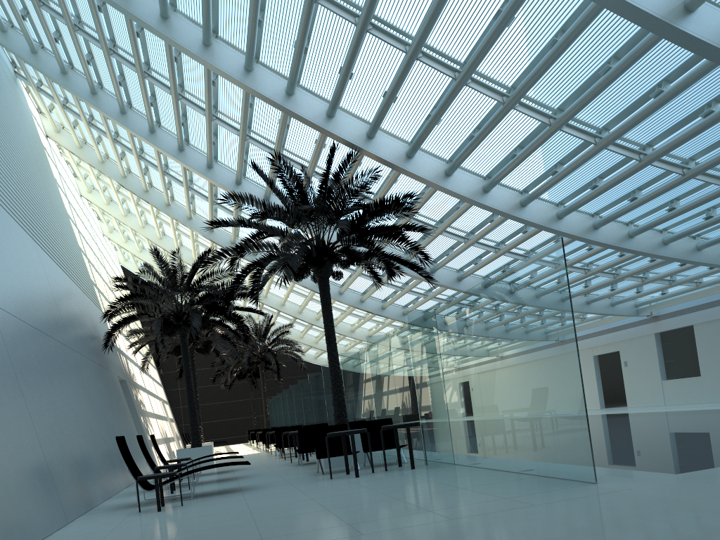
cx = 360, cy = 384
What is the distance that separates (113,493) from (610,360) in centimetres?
2637

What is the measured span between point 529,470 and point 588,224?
29.1 feet

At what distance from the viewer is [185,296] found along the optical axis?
18896 millimetres

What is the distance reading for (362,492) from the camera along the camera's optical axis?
8.09 m

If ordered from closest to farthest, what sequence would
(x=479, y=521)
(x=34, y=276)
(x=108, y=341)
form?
(x=479, y=521), (x=34, y=276), (x=108, y=341)

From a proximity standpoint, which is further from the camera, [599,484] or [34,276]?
[34,276]

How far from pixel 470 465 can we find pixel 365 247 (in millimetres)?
5473

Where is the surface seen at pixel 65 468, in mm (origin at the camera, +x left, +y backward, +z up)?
(4538, -9431, -1301)

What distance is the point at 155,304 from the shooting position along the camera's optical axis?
1852 cm

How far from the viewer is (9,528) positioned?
6432mm

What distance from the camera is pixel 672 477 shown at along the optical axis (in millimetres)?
6493

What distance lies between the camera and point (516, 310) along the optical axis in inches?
302

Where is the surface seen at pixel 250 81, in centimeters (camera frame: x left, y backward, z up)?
(229, -1286, 635)

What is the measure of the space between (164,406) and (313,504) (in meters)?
31.3

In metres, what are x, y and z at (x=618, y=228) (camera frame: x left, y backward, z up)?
(-6.17, -14.63, 3.72)

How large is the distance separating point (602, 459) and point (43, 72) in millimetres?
18494

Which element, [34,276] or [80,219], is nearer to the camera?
[34,276]

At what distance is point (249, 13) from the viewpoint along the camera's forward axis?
11.1 metres

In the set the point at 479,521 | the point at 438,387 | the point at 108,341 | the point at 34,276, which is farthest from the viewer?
the point at 108,341

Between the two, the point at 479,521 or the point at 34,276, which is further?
the point at 34,276

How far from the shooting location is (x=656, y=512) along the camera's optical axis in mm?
4710

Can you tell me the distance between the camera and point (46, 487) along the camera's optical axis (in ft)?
26.9

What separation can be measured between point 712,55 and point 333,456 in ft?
27.6
